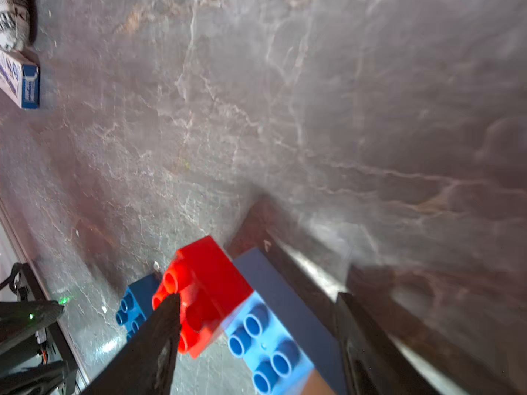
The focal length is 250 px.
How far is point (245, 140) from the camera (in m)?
0.124
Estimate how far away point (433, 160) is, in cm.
8.1
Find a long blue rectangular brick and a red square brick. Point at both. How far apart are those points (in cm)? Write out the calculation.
Long blue rectangular brick: pixel (268, 339), depth ≈ 10.3 cm
Red square brick: pixel (210, 278), depth ≈ 10.7 cm
Gap across the image ≈ 3.3 cm
Depth gap = 10.7 - 10.3 = 0.4 cm
Straight-line distance = sqrt(gap across the image^2 + depth gap^2) = sqrt(3.3^2 + 0.4^2) = 3.3 cm
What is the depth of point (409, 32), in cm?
8.1
